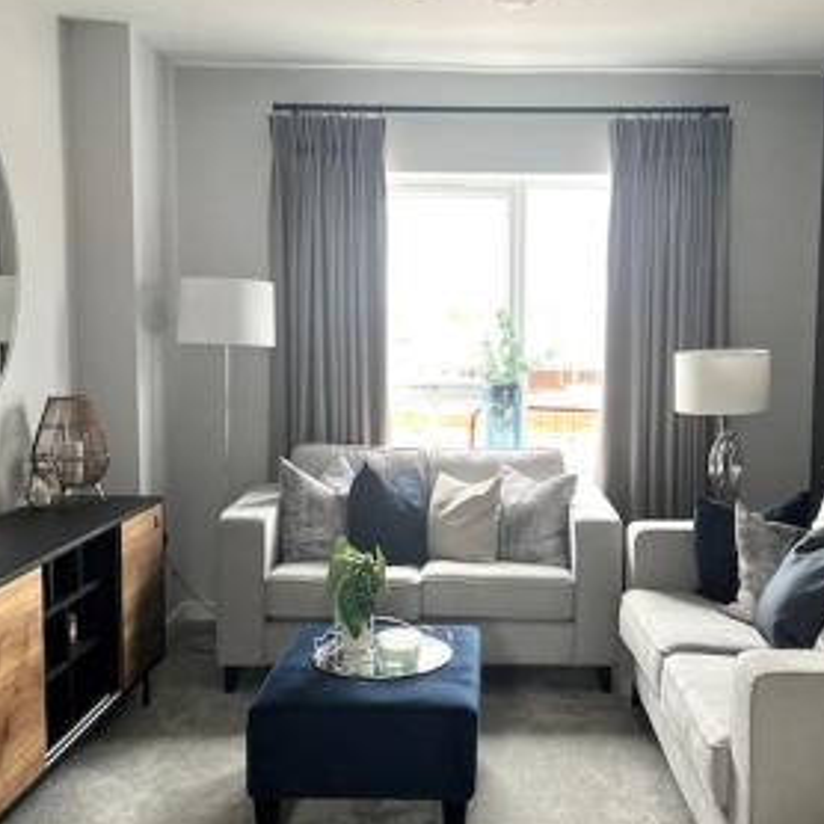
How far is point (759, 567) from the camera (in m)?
3.562
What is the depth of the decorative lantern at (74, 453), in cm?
383.4
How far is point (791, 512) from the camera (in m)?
3.804
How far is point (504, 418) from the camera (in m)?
5.070
